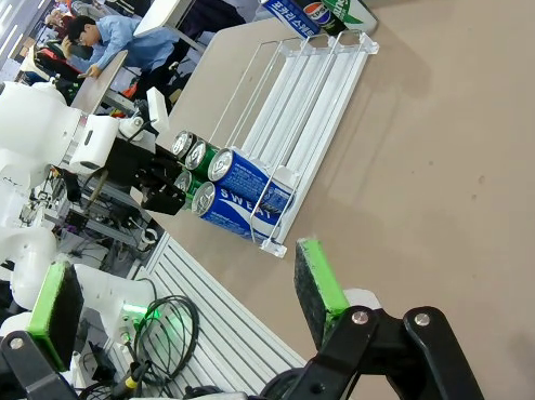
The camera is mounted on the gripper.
the blue can at pixel x=230, y=170 grasp width: 1.8 inches
the green can at pixel x=198, y=159 observed depth: 24.1 inches
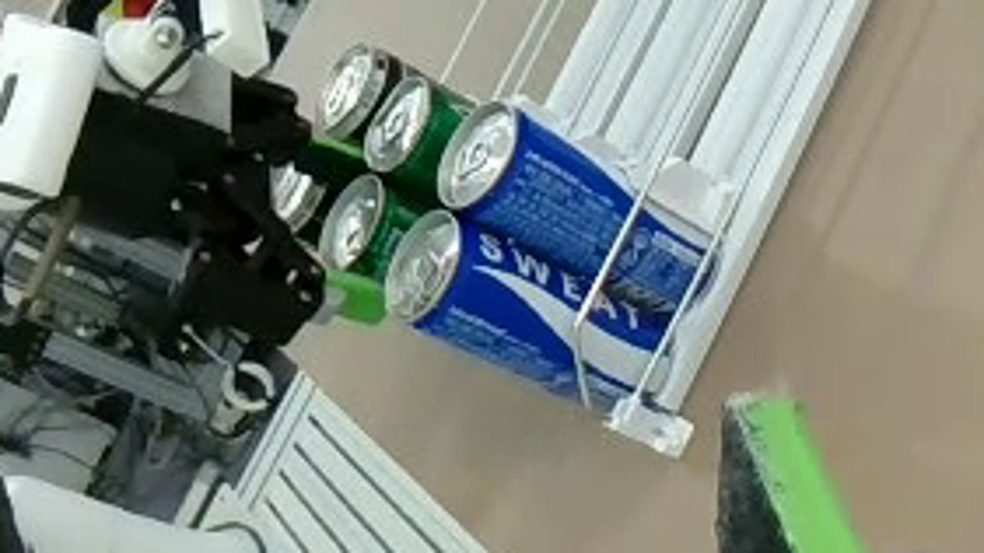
the rack at pixel x=681, y=50 observed depth: 27.5 inches
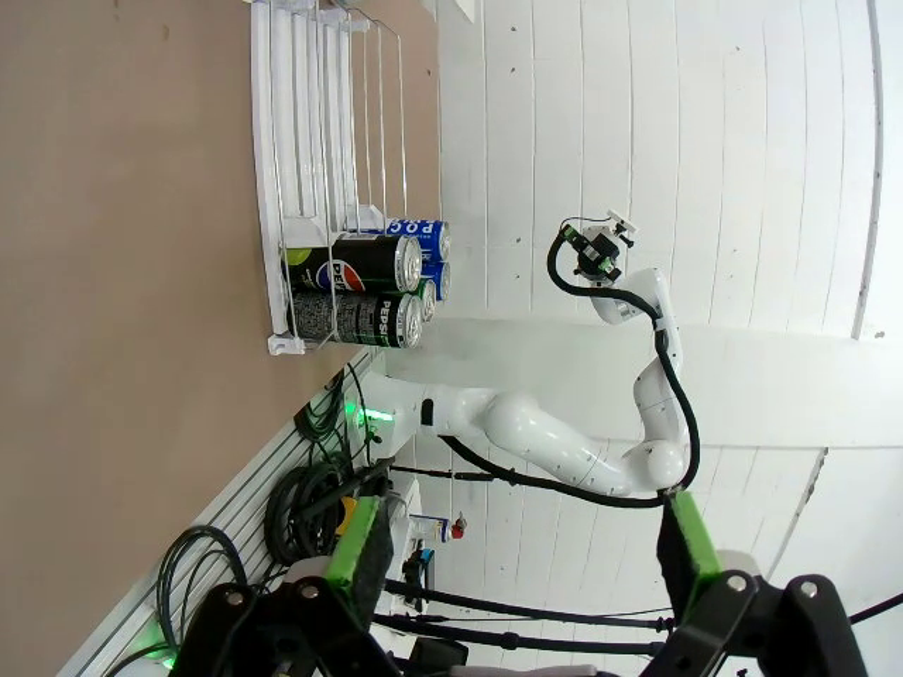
the can at pixel x=368, y=261 observed depth: 18.6 inches
